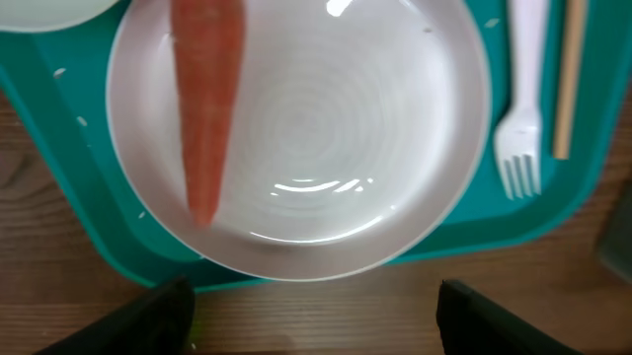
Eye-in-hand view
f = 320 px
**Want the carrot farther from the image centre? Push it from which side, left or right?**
Right.

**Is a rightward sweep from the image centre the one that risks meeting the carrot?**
No.

